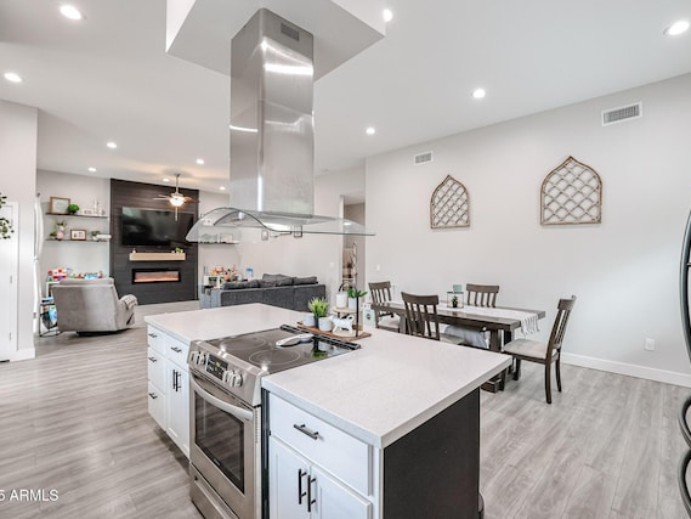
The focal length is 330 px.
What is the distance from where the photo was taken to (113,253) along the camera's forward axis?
28.2 ft

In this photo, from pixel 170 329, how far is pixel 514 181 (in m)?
4.45

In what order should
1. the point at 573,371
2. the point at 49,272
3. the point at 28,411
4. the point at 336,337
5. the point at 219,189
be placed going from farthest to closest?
the point at 219,189
the point at 49,272
the point at 573,371
the point at 28,411
the point at 336,337

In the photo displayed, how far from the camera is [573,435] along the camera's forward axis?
2.46 meters

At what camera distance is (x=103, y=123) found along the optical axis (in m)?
5.05

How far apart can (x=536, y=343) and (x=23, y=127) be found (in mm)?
6660

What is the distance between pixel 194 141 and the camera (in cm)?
581

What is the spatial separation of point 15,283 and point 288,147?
15.3 ft

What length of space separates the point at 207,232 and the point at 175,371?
0.90 metres

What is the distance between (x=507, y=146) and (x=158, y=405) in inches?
195

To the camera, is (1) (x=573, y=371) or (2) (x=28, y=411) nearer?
(2) (x=28, y=411)

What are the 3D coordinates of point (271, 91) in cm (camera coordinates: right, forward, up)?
(-37, 170, 84)

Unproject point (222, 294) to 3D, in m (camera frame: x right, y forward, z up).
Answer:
(-2.05, 5.75, -0.59)

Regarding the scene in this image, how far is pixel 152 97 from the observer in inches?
164

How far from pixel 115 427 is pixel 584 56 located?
523 cm

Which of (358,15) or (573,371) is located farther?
(573,371)

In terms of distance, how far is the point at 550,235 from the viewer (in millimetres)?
4210

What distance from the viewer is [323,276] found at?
25.8ft

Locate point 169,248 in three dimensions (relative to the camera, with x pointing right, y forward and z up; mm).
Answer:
(-4782, 9370, 298)

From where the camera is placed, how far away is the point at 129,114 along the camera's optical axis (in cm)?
472

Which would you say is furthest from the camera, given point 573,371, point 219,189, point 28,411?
point 219,189

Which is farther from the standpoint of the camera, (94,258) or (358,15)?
(94,258)

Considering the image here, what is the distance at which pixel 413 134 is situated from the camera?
5219 mm
